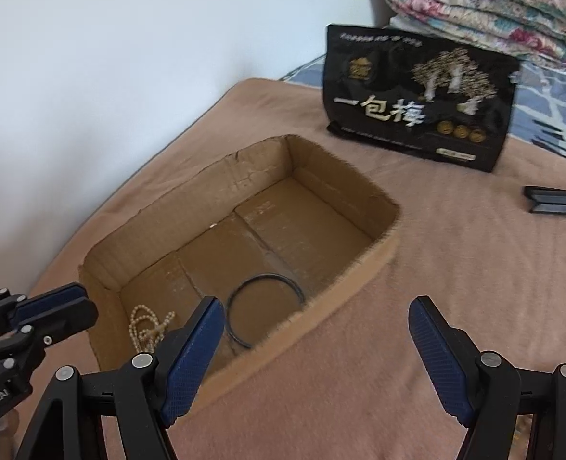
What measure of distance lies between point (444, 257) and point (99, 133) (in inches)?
18.51

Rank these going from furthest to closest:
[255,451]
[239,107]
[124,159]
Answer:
[239,107]
[124,159]
[255,451]

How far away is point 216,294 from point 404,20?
995 millimetres

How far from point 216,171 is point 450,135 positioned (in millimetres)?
266

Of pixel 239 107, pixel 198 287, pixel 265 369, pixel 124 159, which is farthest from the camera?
pixel 239 107

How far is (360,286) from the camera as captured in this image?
0.24 metres

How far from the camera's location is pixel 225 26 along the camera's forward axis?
1.453ft

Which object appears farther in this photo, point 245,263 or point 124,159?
point 124,159

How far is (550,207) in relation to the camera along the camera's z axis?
23.7cm

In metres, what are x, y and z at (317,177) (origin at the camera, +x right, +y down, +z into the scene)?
(0.036, -0.055, 0.307)

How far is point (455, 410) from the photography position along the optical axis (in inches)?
2.32

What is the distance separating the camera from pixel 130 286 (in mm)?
284

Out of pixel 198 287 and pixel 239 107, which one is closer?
pixel 198 287

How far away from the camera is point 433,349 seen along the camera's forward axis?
0.08 meters

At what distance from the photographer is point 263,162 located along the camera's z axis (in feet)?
1.04

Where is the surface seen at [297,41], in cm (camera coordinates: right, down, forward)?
(2.4, -44.6, 60.2)

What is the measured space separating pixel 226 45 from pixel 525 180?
0.54 meters

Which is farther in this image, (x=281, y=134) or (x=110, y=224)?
(x=281, y=134)

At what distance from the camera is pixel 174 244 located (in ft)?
0.99

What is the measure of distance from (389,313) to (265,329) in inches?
4.02

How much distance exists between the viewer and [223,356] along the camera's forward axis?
224 mm

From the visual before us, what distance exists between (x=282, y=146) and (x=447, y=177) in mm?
197

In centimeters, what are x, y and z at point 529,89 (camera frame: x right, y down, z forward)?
(57.0, -33.4, 45.7)
